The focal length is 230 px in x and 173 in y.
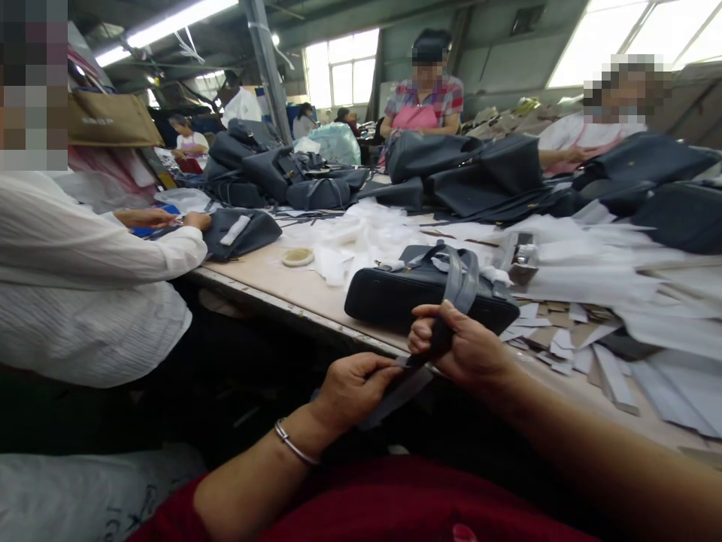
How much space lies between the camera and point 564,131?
1.387 meters

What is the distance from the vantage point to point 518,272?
53.9cm

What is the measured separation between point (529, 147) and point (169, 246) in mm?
1051

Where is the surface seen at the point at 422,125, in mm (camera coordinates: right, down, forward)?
(360, -1170, 1477)

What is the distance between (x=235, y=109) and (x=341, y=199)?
1282 mm

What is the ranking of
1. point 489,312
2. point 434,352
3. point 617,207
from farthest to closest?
point 617,207 > point 489,312 > point 434,352

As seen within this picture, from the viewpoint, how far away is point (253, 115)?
144.3 centimetres

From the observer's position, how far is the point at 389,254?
29.13 inches

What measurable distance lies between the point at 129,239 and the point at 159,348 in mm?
343

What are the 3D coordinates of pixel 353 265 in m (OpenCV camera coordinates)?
(-0.025, -0.020, 0.652)

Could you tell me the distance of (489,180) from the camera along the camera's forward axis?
2.940 ft

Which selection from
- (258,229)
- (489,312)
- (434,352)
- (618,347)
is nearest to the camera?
(434,352)

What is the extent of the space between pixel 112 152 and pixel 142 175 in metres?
0.157

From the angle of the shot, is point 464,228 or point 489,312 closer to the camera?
point 489,312

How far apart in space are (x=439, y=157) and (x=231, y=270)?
35.31 inches

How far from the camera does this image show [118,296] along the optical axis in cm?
41.9

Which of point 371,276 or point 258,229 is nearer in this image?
point 371,276

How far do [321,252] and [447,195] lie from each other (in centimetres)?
57.2

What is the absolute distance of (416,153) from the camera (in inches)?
34.48

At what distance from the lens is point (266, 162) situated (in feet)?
3.197

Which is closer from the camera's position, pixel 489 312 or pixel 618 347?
pixel 489 312

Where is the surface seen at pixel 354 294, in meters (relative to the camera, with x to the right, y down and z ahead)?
(-0.015, 0.059, 0.442)

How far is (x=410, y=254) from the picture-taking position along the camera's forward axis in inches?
27.48
